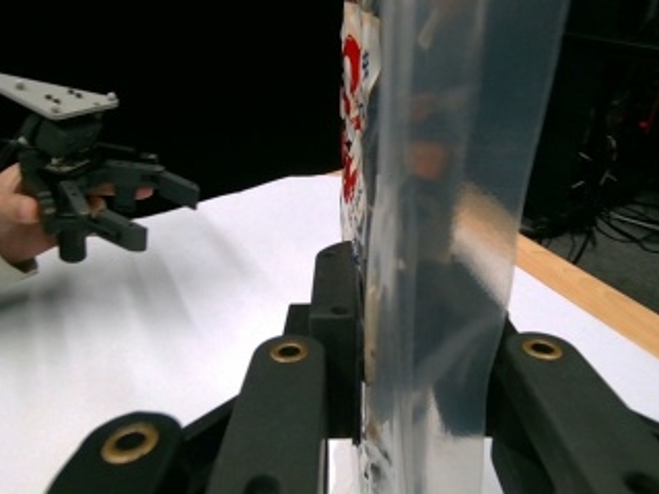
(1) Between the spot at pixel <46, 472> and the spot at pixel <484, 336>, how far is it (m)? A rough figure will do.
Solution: 0.34 m
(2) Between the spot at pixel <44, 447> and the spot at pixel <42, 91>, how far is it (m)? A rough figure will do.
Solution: 0.26 m
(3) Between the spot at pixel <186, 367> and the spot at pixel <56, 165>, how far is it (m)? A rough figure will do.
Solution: 0.19 m
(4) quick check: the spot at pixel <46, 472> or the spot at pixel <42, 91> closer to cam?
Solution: the spot at pixel <46, 472>
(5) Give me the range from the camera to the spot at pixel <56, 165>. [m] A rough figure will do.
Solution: 0.37 m
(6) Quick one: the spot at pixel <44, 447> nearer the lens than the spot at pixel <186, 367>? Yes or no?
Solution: yes
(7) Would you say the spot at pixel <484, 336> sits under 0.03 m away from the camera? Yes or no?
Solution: no
